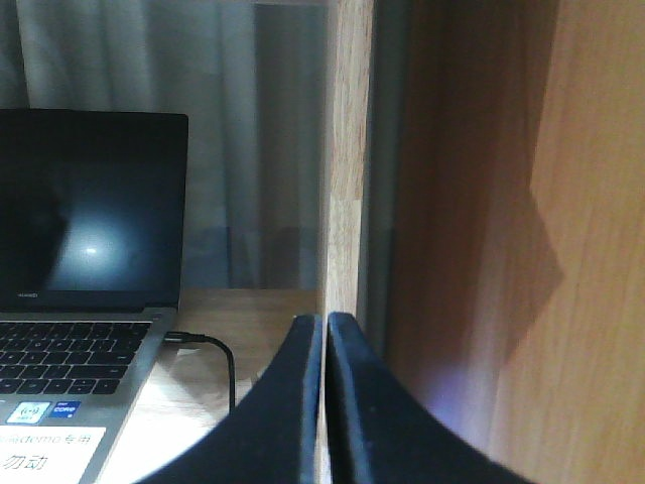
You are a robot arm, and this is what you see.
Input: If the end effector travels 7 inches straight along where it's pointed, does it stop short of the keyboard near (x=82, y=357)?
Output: Yes.
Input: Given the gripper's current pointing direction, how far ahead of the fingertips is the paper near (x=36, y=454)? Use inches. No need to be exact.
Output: Around 6 inches forward.
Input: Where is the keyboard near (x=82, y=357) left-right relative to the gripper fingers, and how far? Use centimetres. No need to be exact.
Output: My estimate is 20 centimetres left.
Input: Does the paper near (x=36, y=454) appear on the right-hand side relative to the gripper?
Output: No.
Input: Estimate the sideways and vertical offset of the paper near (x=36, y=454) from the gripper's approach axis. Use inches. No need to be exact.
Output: Move the gripper 7 inches left and 7 inches down.
